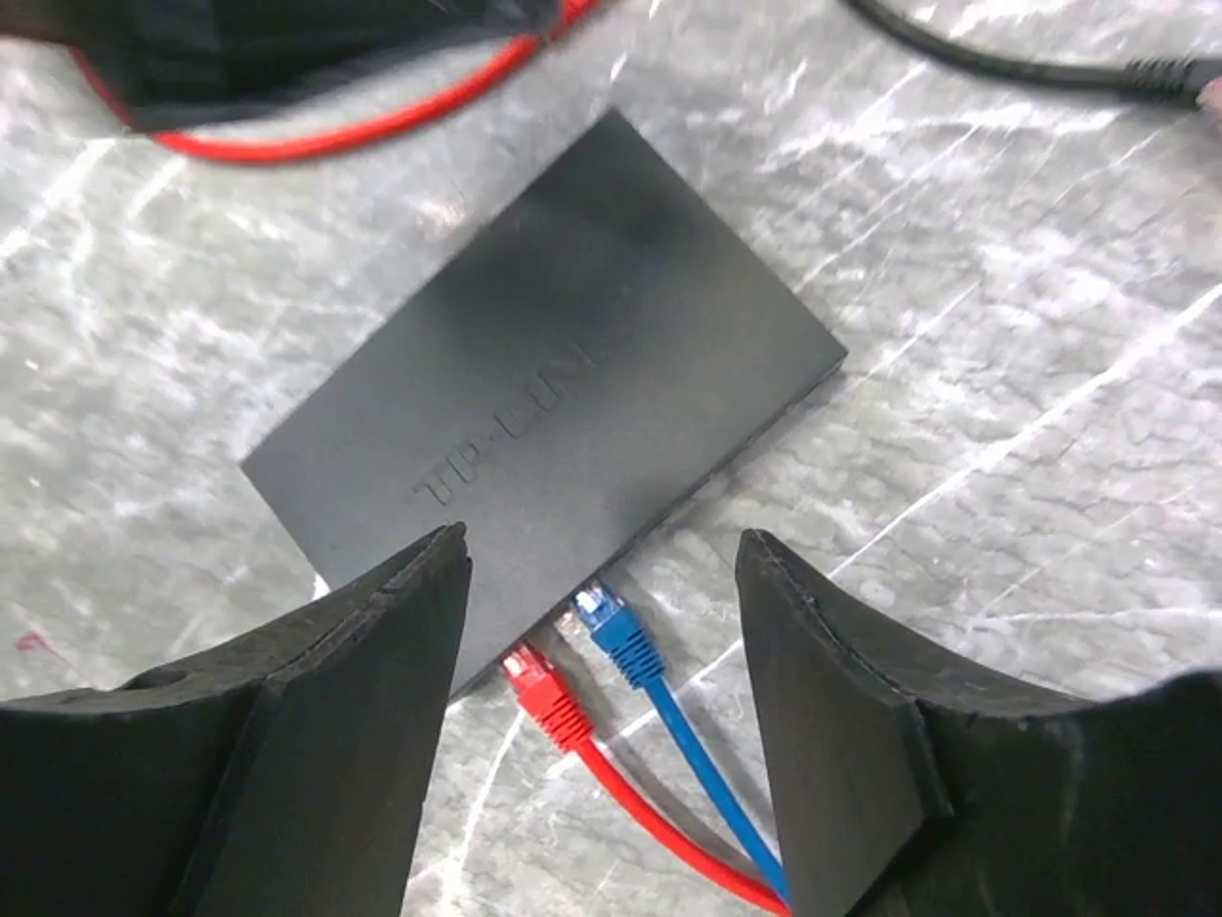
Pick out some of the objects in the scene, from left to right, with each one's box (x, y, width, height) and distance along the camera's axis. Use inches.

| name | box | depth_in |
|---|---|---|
| red ethernet cable | [502, 644, 288, 271] | 8.7 |
| blue ethernet cable | [575, 585, 214, 317] | 8.6 |
| black cable | [844, 0, 378, 103] | 8.1 |

